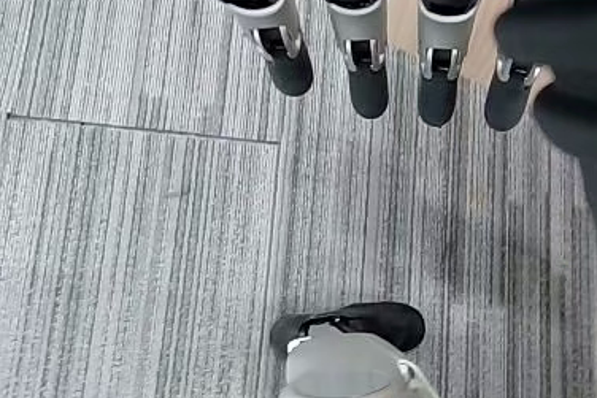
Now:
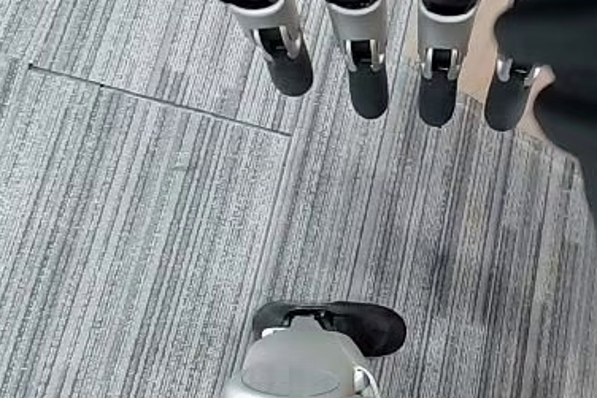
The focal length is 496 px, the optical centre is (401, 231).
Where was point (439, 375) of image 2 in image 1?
[464, 362]
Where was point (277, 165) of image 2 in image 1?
[269, 176]
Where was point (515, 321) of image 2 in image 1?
[534, 297]
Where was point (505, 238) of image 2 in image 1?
[513, 214]
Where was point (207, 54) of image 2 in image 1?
[181, 74]
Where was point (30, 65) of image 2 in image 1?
[9, 115]
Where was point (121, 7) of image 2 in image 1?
[88, 40]
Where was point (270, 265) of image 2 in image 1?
[278, 278]
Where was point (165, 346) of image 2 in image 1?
[187, 374]
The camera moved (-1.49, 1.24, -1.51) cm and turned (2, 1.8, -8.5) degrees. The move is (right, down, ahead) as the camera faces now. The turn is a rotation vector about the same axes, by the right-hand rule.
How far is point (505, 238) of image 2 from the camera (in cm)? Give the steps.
Same point in image 1: (513, 214)
Lens distortion: small
With the camera's turn undone = (513, 214) rotated by (-2, -1.8, 8.5) degrees = (497, 247)
Parallax in y = 247 - 238 = 9 px, too small to triangulate
Estimated depth ≈ 67.8 cm
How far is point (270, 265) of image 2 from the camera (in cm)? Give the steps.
Same point in image 1: (278, 278)
Lens distortion: small
With the camera's turn undone = (278, 278) rotated by (-2, -1.8, 8.5) degrees = (254, 276)
Parallax in x = 254 - 270 = -16 px
Pixels from centre = 254 - 401 = -147 px
Depth = (focal length * move right - pixels from centre * move ahead) / parallax = (496 * (-1.49) - (-147) * (-1.51)) / (-16) = (-739.04 - 221.97) / (-16) = -961.01 / (-16) = 60.1 cm
